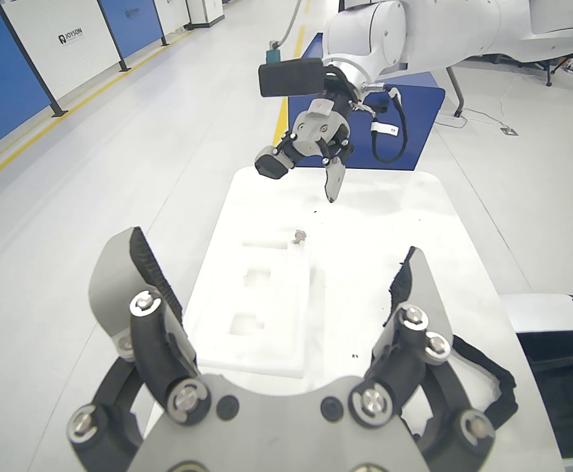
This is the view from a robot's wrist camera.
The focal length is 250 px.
Query: Distance of the blue panel at (x=419, y=116) from the lens? Reply in plain English.
Result: In this image, the depth of the blue panel at (x=419, y=116) is roughly 65.1 centimeters.
Query: what is distance of the spot at pixel (x=336, y=204) to the camera
Reply in plain English.
Result: Looking through the camera, the spot at pixel (x=336, y=204) is about 64.4 centimeters away.
Query: Ranking the spot at pixel (x=480, y=120) and the spot at pixel (x=205, y=334) by distance from the camera, which comes out farther? Reply in plain English.
Result: Between the spot at pixel (x=205, y=334) and the spot at pixel (x=480, y=120), the one that lies farther from the camera is the spot at pixel (x=480, y=120).
Query: What distance is there between the spot at pixel (x=336, y=204) and the blue panel at (x=419, y=116)? Reply in plain English.
Result: Measured in 3D, the distance from the spot at pixel (x=336, y=204) to the blue panel at (x=419, y=116) is 33.2 centimeters.
Query: Now determine: the spot at pixel (x=197, y=289) or the spot at pixel (x=108, y=32), which is farther from the camera? Reply in plain English.
Result: Given the spot at pixel (x=197, y=289) and the spot at pixel (x=108, y=32), the farther one from the lens is the spot at pixel (x=108, y=32).
Query: Which of the spot at pixel (x=448, y=131) and the spot at pixel (x=272, y=88) is at the front, depth-wise? Reply in plain English.
Result: Depth-wise, of the spot at pixel (x=448, y=131) and the spot at pixel (x=272, y=88), the nearer is the spot at pixel (x=272, y=88).
Query: What is the direct line distance between the spot at pixel (x=205, y=334) and the spot at pixel (x=197, y=289)? Reply in plain English.
Result: Going straight from the spot at pixel (x=205, y=334) to the spot at pixel (x=197, y=289) covers 8.6 centimeters.
